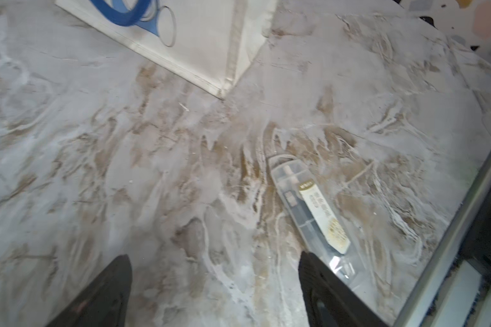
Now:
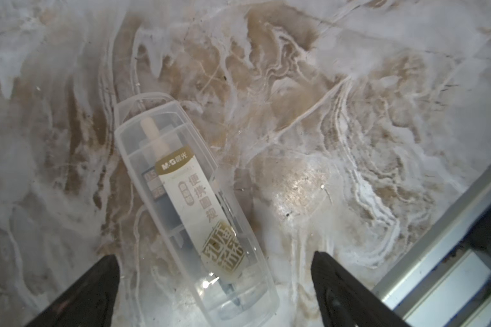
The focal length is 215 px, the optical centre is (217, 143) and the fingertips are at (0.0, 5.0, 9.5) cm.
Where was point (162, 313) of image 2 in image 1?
[295, 286]
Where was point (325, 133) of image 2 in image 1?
[370, 186]
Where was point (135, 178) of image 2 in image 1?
[281, 195]
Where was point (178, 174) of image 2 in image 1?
[308, 191]
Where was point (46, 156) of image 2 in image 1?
[228, 180]
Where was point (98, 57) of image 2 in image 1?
[256, 137]
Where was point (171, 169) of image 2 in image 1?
[305, 188]
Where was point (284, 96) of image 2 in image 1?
[346, 165]
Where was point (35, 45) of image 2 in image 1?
[226, 128]
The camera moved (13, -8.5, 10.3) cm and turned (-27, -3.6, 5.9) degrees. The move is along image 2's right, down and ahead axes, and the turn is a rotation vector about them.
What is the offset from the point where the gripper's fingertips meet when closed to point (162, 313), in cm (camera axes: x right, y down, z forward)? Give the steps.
In image 1: (295, 286)
Lens distortion: small
With the camera's turn undone = (295, 286) rotated by (27, 3.6, -5.9) degrees = (305, 162)
Shift in y = 162 − 313 = -151 px
Pixels from centre = 162 − 143 = 19 px
Depth = (focal length × move down − pixels from centre × move ahead) / shift = (215 × (-8.5) − 19 × 10.3) / (-151) = (-1827.5 − 195.7) / (-151) = -2023.2 / (-151) = 13.4 cm
Right of the camera ≈ -3.4 cm
Down from the camera ≈ 9.9 cm
Offset = (right, down, depth) − fingertips = (-3.4, 9.9, 13.4) − (0.0, 5.0, 9.5) = (-3.4, 4.9, 3.9) cm
Between the fingers? no
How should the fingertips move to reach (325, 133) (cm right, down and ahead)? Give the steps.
In image 1: (370, 186)
Lens distortion: small
With the camera's turn undone = (370, 186) rotated by (27, 3.6, -5.9) degrees = (396, 64)
Shift in x = 396 − 325 = 71 px
Pixels from centre = 396 − 217 = 179 px
Depth = (focal length × move right − pixels from centre × move ahead) / shift = (215 × 13 − 179 × 10.3) / 71 = (2795 − 1843.7) / 71 = 951.3 / 71 = 13.4 cm
Right of the camera = (x − centre x) × depth / focal length = (325 − 217) × 13.4 / 215 = 6.7 cm
Down from the camera = (y − centre y) × depth / focal length = (133 − 143) × 13.4 / 215 = -0.6 cm
Offset = (right, down, depth) − fingertips = (6.7, -0.6, 13.4) − (0.0, 5.0, 9.5) = (6.7, -5.6, 3.9) cm
Between the fingers? no
